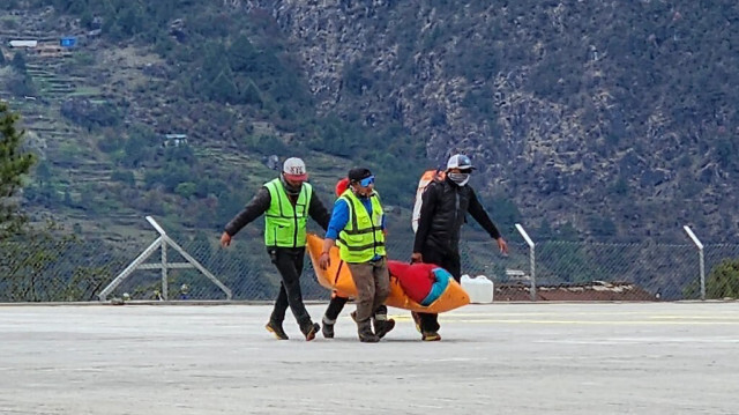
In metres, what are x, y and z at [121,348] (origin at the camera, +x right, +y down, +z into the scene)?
(-2.04, 1.16, 17.36)

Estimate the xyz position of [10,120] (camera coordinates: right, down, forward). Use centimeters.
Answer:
(-1057, -255, 6225)

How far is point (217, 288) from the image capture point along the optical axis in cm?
3544

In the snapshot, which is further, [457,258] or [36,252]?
[36,252]

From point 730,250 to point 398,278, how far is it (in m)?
18.1

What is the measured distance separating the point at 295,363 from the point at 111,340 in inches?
164

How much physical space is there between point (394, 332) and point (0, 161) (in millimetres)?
41722

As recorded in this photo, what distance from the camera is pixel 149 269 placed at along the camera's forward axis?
115ft

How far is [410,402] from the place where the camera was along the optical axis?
1149 centimetres

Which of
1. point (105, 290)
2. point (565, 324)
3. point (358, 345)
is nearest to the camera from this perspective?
point (358, 345)

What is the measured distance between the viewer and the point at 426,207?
19.2m

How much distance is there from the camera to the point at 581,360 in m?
15.1

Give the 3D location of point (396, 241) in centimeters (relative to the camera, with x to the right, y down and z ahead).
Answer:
(47, 58, 3688)

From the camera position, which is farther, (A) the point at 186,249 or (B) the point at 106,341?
(A) the point at 186,249

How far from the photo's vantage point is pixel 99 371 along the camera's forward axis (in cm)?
1429

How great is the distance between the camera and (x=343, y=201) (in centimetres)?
1877

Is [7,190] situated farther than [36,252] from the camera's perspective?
Yes

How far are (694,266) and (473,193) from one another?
17.3 metres

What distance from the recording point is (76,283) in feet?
122

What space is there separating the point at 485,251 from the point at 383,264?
19.1 meters

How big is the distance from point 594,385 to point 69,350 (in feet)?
19.1

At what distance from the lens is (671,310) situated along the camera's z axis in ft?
86.6

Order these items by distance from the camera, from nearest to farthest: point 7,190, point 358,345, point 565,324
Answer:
point 358,345, point 565,324, point 7,190
